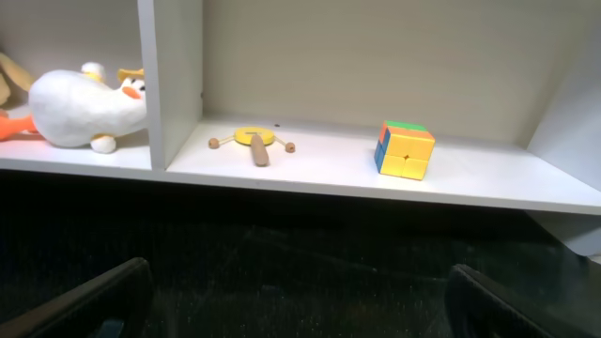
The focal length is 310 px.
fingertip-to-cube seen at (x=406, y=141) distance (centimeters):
26
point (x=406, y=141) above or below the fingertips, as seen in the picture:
above
